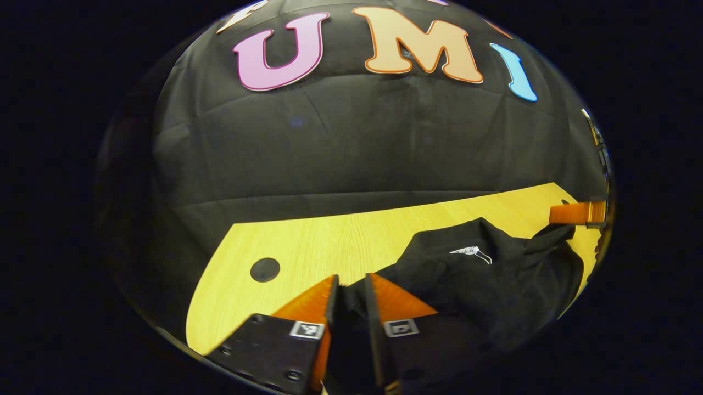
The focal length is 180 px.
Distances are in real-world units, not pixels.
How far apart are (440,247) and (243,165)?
49.7 centimetres

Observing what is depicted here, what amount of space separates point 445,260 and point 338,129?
14.24 inches

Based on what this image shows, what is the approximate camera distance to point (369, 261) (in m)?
0.22

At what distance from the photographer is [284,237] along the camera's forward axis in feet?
0.90

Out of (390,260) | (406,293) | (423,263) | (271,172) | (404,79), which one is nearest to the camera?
(406,293)

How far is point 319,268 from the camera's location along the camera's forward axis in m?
0.22

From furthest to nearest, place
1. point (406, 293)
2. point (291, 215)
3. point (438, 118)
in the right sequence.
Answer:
1. point (291, 215)
2. point (438, 118)
3. point (406, 293)

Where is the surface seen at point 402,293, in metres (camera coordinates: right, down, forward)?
(0.036, 0.074, 0.101)

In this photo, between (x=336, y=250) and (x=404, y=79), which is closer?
(x=336, y=250)

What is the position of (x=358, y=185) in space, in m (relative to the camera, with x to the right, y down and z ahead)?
(0.018, -0.042, 0.444)

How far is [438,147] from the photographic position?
38.6cm

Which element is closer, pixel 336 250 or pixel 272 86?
pixel 336 250

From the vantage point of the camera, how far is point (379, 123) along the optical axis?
0.36 m

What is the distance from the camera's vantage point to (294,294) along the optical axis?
177mm

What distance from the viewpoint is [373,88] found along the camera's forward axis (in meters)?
0.32

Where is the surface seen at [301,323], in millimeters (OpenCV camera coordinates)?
(-25, 70, 63)

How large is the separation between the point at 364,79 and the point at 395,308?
0.44m

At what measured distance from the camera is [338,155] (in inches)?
15.93

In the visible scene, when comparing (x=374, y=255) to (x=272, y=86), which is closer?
(x=374, y=255)

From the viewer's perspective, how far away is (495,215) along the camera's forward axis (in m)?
0.28

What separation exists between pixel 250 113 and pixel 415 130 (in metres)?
0.42

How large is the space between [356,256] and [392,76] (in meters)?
0.43

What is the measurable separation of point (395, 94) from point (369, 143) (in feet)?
0.50
